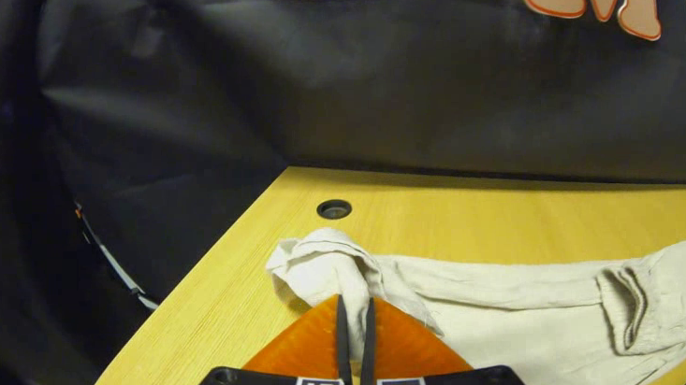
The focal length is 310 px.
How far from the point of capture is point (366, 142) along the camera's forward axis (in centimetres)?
45.0

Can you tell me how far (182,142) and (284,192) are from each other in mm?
207

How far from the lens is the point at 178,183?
0.524 m

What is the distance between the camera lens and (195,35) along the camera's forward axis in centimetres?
33.8

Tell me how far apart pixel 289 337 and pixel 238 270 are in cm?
25.5

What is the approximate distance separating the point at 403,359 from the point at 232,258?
308 millimetres

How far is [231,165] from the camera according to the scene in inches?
20.03

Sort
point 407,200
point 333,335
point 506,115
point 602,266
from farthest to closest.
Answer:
point 407,200 → point 506,115 → point 602,266 → point 333,335

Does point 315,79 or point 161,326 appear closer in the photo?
point 161,326

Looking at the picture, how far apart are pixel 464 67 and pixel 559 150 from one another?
0.756ft

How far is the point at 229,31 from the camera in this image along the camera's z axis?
0.333m

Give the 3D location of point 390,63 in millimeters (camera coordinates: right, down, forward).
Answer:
(59, -185, 342)

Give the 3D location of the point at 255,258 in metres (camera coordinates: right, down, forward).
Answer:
(-0.109, 0.093, 0.352)

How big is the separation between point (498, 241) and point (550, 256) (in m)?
0.075

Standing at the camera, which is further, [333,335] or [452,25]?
[452,25]

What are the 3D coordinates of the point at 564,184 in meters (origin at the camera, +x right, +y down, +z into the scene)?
(0.404, -0.007, 0.440)

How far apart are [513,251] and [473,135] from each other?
20.0 centimetres

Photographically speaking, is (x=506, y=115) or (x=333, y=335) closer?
(x=333, y=335)

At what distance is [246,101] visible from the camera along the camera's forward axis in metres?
0.423

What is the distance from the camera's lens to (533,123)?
14.39 inches

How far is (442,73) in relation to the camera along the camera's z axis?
0.340 m

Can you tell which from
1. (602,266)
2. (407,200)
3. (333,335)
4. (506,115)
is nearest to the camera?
(333,335)

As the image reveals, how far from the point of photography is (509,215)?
38.6 cm
